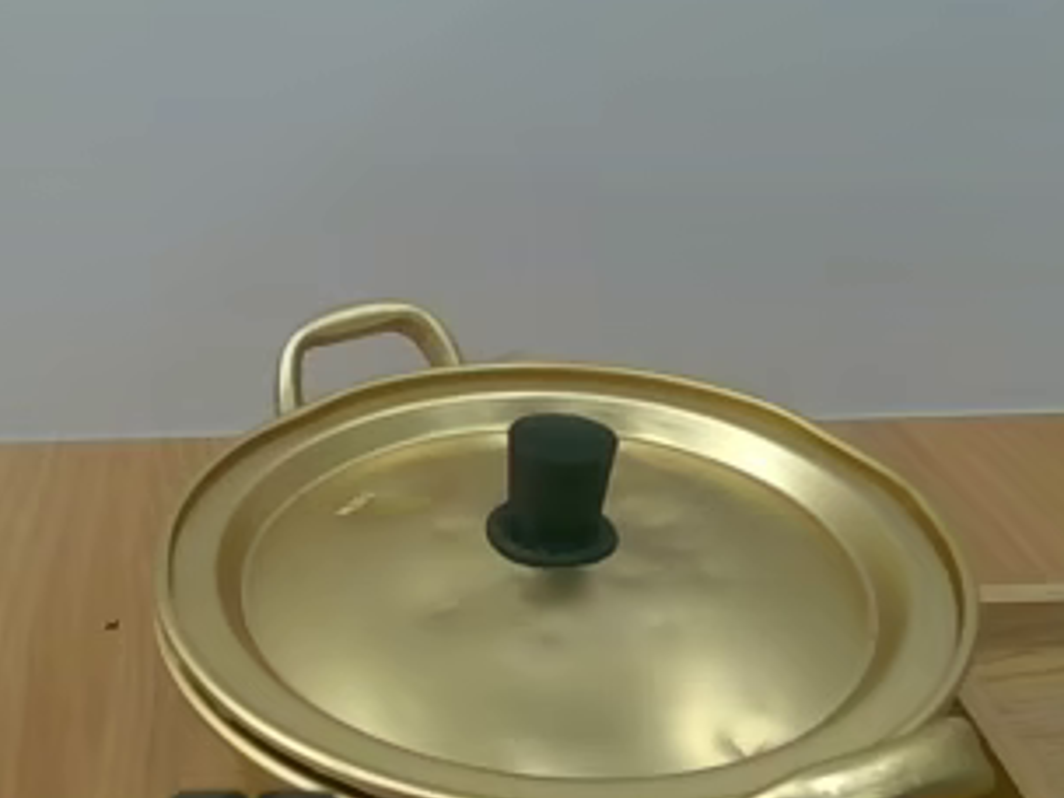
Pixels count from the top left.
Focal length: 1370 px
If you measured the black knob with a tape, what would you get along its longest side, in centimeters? around 3.1 centimetres
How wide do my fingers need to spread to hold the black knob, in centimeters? My estimate is 2.1 centimetres.
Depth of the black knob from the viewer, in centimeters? It's roughly 27.3 centimetres from the lens.
